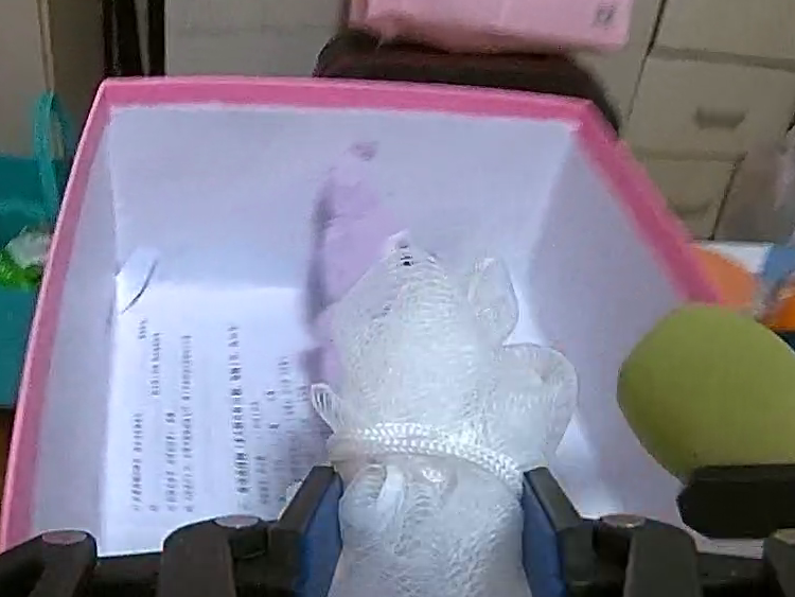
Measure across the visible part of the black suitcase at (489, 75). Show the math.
Actual size ≈ 34.3 cm
Edge pixels: (326, 44), (608, 98)
Size in pixels = √((608 - 326)² + (98 - 44)²) = 287 px
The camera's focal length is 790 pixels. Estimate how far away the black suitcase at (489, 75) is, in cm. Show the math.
Distance = focal length · actual size / size in pixels = 790 · 34.3 / 287 = 94.4 cm
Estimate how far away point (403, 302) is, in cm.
15.3
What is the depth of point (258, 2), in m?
0.91
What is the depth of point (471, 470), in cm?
14.6
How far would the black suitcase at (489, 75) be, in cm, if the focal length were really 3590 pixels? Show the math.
Distance = focal length · actual size / size in pixels = 3590 · 34.3 / 287 = 429.0 cm
